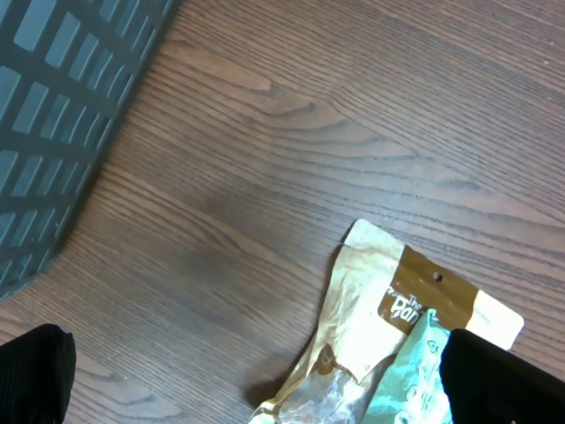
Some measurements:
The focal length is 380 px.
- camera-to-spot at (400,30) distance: 319 mm
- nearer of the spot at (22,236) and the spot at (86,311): The spot at (22,236)
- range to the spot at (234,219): 321 mm
